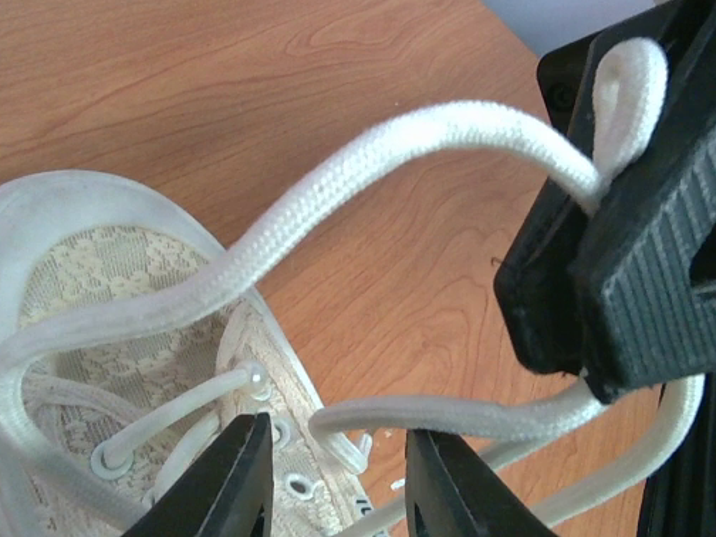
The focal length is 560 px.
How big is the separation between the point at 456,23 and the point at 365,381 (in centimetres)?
39.4

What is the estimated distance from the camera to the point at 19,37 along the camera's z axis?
23.4cm

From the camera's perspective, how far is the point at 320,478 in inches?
5.90

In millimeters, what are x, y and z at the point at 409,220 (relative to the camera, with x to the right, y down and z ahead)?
(29, -27, 315)

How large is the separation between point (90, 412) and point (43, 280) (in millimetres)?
37

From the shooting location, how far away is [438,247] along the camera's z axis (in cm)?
31.6

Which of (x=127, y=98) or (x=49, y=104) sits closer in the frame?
(x=49, y=104)

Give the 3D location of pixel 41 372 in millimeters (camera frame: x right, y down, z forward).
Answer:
(-76, 25, 130)

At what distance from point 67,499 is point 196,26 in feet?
0.87

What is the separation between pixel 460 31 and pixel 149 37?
1.031 ft

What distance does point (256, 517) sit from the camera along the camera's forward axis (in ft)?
0.29

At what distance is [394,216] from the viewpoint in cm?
31.0

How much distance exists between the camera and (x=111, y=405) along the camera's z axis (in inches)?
5.17

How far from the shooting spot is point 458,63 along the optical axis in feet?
1.52

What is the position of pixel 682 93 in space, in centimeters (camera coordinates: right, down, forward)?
(4.5, -2.4, 7.7)

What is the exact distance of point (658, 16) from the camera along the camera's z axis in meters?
0.11

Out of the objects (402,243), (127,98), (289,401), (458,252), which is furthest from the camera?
(458,252)

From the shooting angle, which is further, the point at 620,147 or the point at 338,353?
the point at 338,353

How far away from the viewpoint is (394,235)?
301mm

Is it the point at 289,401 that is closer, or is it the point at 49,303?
the point at 49,303

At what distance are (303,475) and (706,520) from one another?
0.914ft

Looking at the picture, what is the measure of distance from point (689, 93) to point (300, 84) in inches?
10.87

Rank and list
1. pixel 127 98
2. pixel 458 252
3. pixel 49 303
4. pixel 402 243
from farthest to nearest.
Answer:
pixel 458 252, pixel 402 243, pixel 127 98, pixel 49 303
